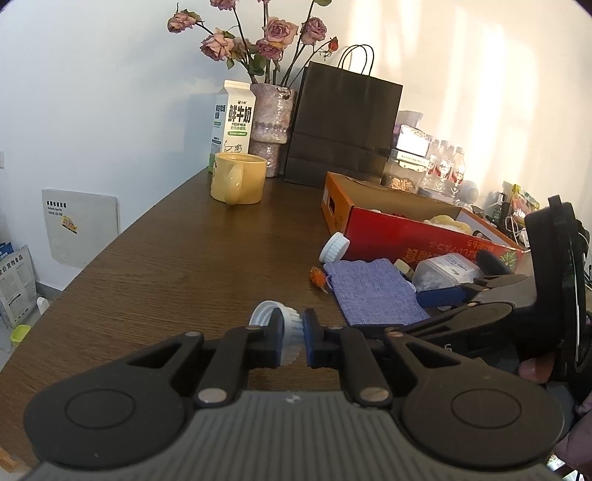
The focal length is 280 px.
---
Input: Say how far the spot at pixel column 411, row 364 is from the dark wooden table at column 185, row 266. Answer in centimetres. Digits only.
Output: 25.0
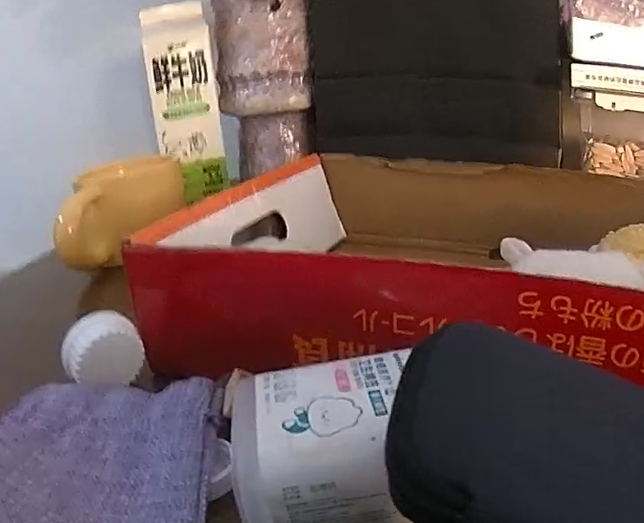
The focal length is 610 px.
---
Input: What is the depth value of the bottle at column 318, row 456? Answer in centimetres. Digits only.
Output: 16.7
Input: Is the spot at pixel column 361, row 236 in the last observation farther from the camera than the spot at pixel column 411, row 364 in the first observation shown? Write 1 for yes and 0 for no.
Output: 1
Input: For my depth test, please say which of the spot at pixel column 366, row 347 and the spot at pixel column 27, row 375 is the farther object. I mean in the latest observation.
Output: spot at pixel column 27, row 375
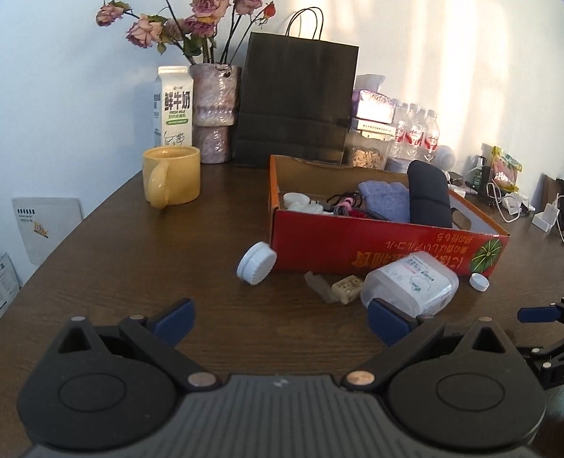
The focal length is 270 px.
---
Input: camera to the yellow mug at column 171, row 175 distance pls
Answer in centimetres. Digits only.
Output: 37.0
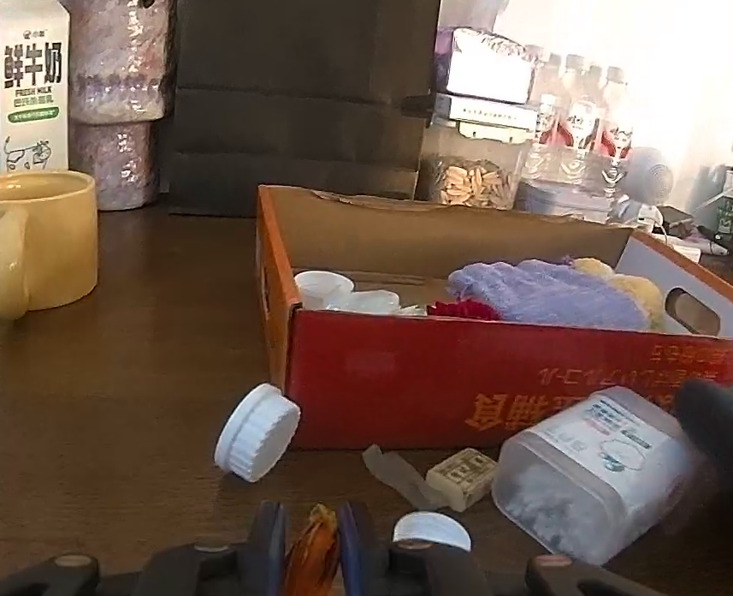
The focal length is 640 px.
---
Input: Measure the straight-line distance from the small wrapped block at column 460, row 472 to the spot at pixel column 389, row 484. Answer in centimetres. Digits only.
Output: 3.2
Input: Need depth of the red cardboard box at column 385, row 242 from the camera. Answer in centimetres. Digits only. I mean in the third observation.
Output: 26.5
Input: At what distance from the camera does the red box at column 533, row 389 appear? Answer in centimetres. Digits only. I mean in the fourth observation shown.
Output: 29.7
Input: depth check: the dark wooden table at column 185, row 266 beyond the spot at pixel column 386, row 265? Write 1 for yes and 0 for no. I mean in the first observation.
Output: 0
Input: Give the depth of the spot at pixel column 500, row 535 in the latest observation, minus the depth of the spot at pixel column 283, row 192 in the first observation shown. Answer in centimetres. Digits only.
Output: -34.1
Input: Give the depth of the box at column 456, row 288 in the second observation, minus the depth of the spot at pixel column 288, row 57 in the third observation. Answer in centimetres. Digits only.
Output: -30.7
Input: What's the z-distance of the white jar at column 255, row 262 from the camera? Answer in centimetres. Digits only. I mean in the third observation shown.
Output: 23.9
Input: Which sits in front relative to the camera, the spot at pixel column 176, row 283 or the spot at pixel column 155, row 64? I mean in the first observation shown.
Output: spot at pixel column 176, row 283
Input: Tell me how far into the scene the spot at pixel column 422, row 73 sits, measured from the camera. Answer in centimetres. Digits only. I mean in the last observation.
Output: 62.9
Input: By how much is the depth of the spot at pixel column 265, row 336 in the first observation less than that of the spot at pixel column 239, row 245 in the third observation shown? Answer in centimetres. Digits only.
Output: 22.4
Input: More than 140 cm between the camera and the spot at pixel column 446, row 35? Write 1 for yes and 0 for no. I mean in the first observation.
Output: 0
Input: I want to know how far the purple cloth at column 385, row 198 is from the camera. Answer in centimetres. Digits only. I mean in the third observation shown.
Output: 36.3
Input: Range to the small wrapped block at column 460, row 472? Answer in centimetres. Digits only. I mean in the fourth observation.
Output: 27.1
